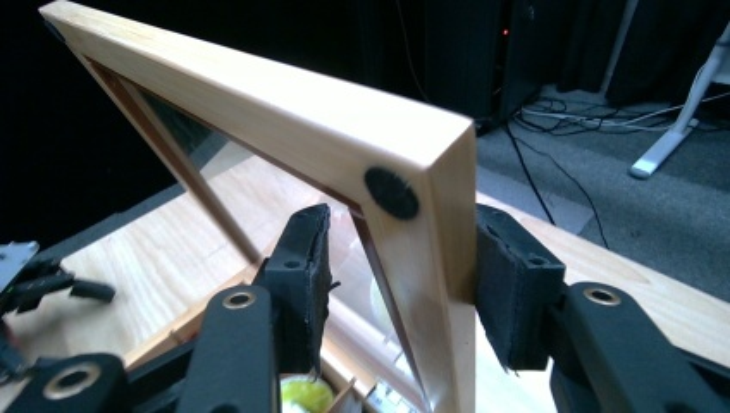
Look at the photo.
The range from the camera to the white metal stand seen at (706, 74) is 139.0 cm.
